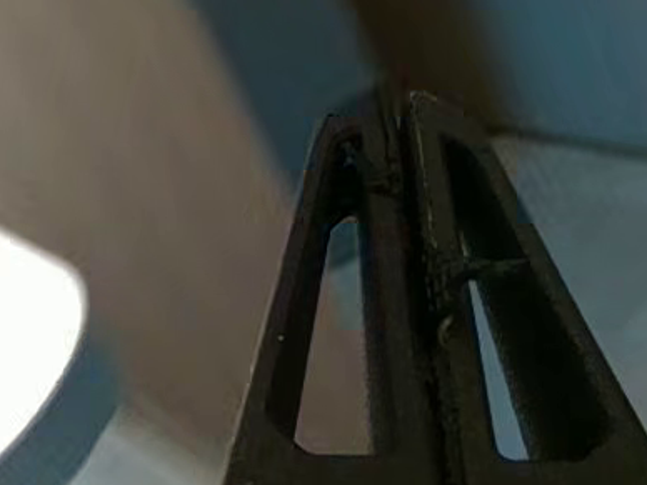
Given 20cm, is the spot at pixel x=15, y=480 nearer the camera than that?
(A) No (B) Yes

A

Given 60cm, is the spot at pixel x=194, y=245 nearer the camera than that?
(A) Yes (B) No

B

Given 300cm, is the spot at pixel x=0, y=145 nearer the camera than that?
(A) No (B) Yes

B

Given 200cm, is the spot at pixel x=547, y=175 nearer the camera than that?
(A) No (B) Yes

A

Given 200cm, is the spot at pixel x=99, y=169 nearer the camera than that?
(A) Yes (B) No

A

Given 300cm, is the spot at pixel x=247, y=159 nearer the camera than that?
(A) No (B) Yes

B

